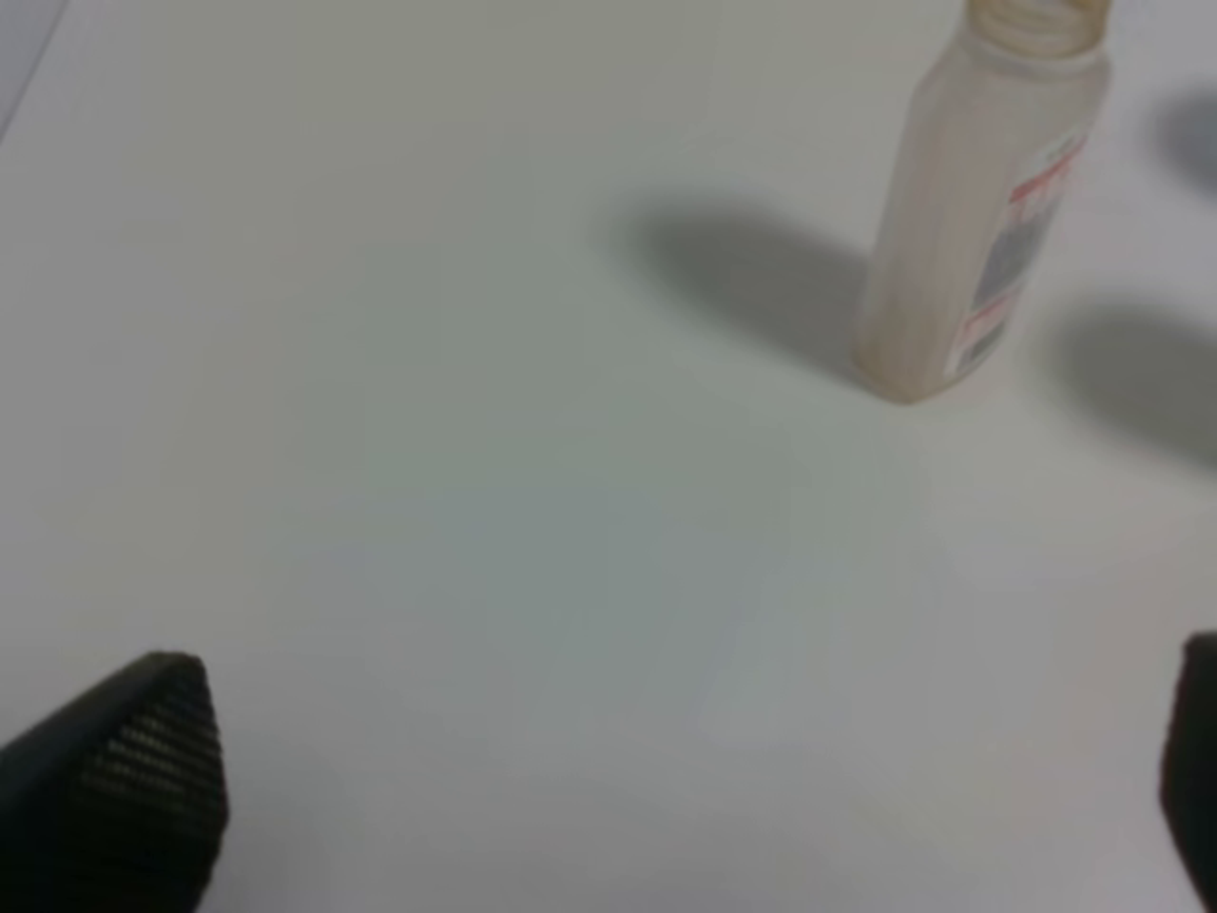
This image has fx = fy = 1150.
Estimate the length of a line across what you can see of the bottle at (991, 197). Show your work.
Actual span ≈ 5.5 cm
Endpoints: (899, 157), (1052, 223)
Span in pixels = √((1052 - 899)² + (223 - 157)²) = 167 px
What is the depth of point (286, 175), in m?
0.492
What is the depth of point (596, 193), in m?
0.488
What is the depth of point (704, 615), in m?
0.357
